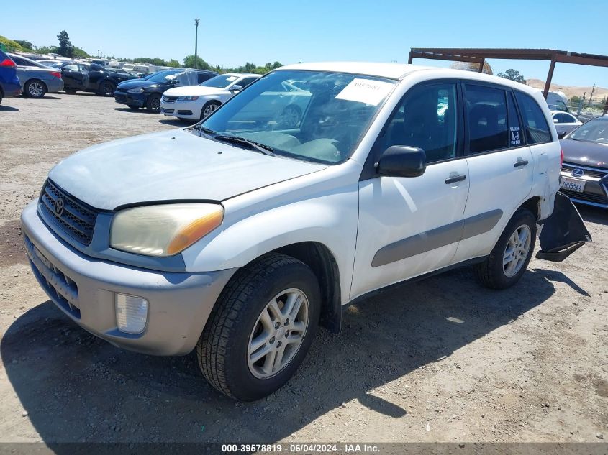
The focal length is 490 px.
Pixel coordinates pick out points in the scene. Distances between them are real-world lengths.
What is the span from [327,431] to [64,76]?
2143 cm

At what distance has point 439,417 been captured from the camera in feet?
9.01

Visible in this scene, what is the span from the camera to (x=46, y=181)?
3043 millimetres

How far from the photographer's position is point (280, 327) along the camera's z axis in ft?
8.67

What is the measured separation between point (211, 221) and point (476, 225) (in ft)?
7.52

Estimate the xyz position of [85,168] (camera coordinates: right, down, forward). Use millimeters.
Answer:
(-1271, -343, 2842)

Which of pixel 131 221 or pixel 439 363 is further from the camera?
pixel 439 363

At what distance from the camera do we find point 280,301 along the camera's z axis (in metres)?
2.66

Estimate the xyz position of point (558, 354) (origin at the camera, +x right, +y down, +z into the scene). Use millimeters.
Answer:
(1845, 917, 3541)

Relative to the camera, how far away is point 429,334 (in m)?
3.63

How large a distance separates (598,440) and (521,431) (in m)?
0.43

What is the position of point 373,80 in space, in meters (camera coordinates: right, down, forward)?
(0.47, -0.99, 3.30)

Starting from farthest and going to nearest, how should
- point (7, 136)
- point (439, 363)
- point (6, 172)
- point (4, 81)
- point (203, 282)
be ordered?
point (4, 81) → point (7, 136) → point (6, 172) → point (439, 363) → point (203, 282)

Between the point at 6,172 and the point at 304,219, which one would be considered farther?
the point at 6,172

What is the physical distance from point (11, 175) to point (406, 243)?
5592 mm

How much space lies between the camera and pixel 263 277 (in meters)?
2.43

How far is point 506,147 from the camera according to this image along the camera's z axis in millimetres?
4035

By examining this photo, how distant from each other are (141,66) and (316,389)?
42.3 metres

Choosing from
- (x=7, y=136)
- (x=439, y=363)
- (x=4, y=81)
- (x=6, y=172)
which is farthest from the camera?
(x=4, y=81)

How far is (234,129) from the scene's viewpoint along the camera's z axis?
3.46 meters

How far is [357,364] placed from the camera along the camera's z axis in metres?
3.15

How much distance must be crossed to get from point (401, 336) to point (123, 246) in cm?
213
